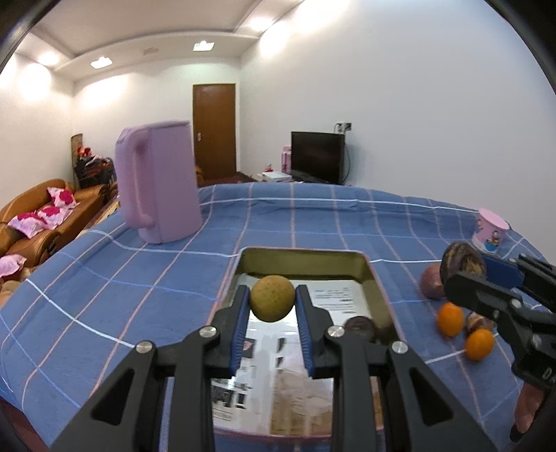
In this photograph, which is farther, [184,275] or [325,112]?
[325,112]

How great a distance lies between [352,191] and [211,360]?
1.473 feet

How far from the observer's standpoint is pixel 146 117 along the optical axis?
118.94 inches

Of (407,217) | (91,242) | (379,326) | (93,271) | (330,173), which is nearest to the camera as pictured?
(379,326)

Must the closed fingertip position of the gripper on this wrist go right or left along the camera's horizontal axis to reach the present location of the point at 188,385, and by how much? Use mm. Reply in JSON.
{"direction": "left", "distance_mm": 26}

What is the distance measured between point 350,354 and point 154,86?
4613 mm

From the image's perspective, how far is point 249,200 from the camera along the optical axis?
1.465ft

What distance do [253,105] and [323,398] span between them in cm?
389.1

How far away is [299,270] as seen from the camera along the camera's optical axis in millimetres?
261

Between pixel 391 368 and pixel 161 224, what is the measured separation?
14.65 inches

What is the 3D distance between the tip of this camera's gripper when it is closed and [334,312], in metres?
0.119

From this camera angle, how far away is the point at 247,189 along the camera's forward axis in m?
0.457

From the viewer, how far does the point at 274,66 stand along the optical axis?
2253mm

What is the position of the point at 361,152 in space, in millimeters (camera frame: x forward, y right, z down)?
(1479, 707, -678)

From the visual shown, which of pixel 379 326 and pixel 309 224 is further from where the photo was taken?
pixel 309 224

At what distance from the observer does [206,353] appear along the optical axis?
0.070 meters

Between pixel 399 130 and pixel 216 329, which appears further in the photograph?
pixel 399 130

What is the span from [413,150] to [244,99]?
3521 millimetres

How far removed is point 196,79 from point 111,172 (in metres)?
2.409

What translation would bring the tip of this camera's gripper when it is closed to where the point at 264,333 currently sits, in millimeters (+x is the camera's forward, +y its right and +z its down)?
(60, -7, 58)

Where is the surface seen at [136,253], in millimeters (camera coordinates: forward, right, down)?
(308, -231, 28)

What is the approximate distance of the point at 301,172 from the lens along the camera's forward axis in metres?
2.069

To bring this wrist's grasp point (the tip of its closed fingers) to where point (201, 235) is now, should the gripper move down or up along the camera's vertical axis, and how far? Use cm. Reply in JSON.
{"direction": "up", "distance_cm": 3.8}

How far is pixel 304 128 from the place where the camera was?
207.7 cm

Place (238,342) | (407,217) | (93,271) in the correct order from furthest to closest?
1. (407,217)
2. (93,271)
3. (238,342)

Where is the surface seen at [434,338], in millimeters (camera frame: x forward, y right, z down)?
(164, 179, 111)

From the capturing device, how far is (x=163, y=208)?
328 millimetres
